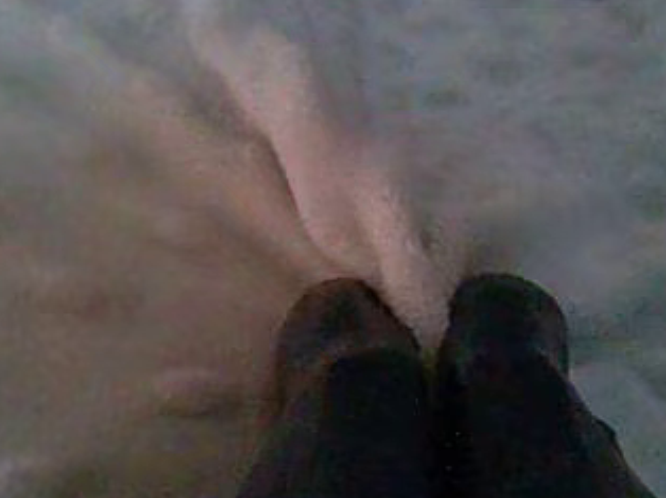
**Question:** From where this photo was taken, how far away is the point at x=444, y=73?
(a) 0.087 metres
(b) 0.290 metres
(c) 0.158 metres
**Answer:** c

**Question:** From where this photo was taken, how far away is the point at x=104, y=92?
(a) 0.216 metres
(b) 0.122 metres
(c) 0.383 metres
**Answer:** b

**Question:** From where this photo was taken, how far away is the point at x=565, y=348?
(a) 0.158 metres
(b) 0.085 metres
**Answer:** b

